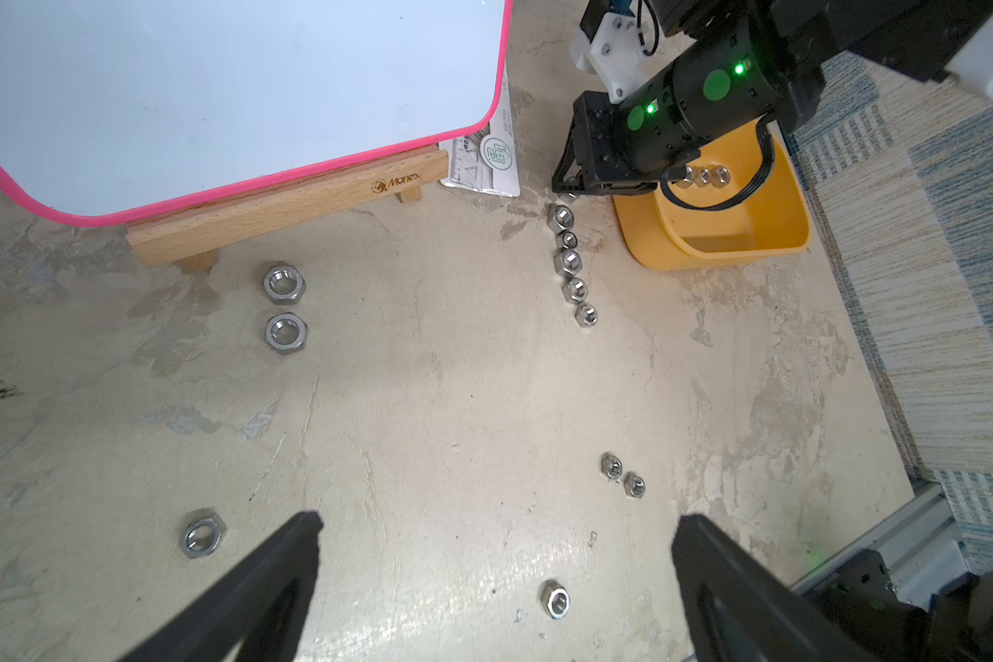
[request] Sideways adjustment for the wooden stand at pixel column 183, row 238?
A. left 0.170 m
B. right 0.170 m
[reply] A
[request] How should I move, left or right, to get my gripper in line with the whiteboard at pixel column 161, row 106?
A. right
B. left
[reply] B
[request] How much farther forward along the gripper's pointing direction is the whiteboard at pixel column 161, row 106 than the fingertips?
A. 0.134 m
B. 0.205 m
[reply] A
[request] How far from the camera would you say the wooden stand at pixel column 183, row 238 is?
A. 0.195 m
B. 0.372 m
[reply] A
[request] In the wrist-mounted camera's picture, how far above or below the tool's aim does the whiteboard at pixel column 161, row 106 appear?
A. down 0.094 m
B. up 0.094 m
[reply] B
[request] How far above or below the gripper's pointing line does the wooden stand at pixel column 183, row 238 sit in the in-hand camera?
A. up 0.037 m
B. down 0.037 m
[reply] A
